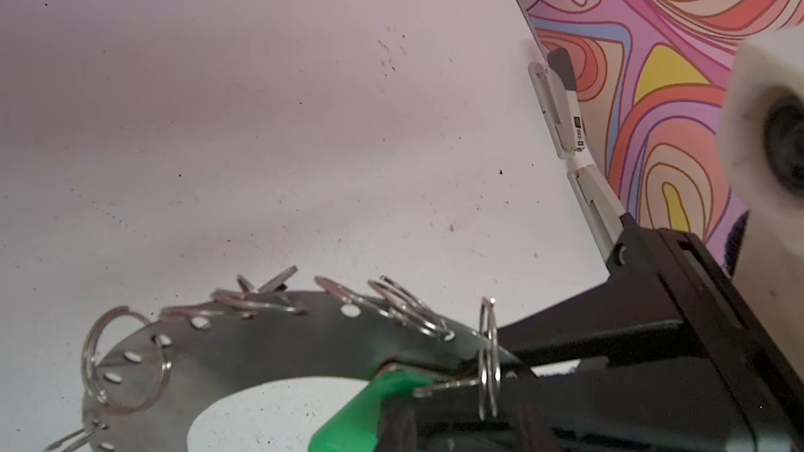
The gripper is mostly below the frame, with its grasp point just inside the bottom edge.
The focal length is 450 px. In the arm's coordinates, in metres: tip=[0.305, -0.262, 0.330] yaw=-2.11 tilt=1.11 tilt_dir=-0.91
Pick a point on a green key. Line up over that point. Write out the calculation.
Green key: at (350, 430)
Going straight down, the gripper lands at: (432, 434)
Offset right in the picture ≈ -0.009 m
Offset up in the picture ≈ 0.002 m
Picture right, in the arm's axes = (cos(yaw), sin(yaw)) = (cos(-2.11), sin(-2.11)) = (-0.513, -0.858)
Picture up, in the arm's axes = (-sin(yaw), cos(yaw)) = (0.858, -0.513)
Move = offset right * picture right + offset up * picture up = -0.009 * (-0.513, -0.858) + 0.002 * (0.858, -0.513) = (0.006, 0.007) m
Goal = tip + move = (0.305, -0.262) + (0.006, 0.007) = (0.311, -0.255) m
Distance to move = sqrt(0.006^2 + 0.007^2) = 0.009 m
Lined up to begin with (within 0.02 m)? 0.009 < 0.02, so yes
